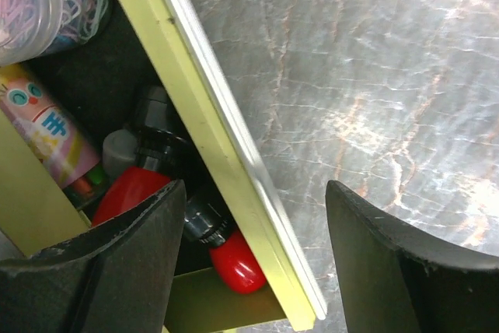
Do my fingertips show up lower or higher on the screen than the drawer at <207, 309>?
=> Higher
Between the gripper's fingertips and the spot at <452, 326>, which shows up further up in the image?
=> The gripper's fingertips
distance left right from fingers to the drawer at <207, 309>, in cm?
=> Left: 3.1 centimeters
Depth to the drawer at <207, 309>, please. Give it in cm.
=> 21.1 centimeters
